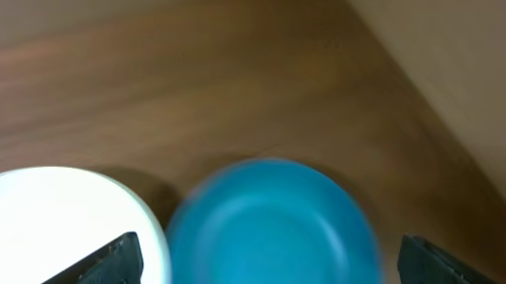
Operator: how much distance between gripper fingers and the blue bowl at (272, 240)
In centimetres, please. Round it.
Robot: 27 cm
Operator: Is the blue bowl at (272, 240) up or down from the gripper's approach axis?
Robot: down
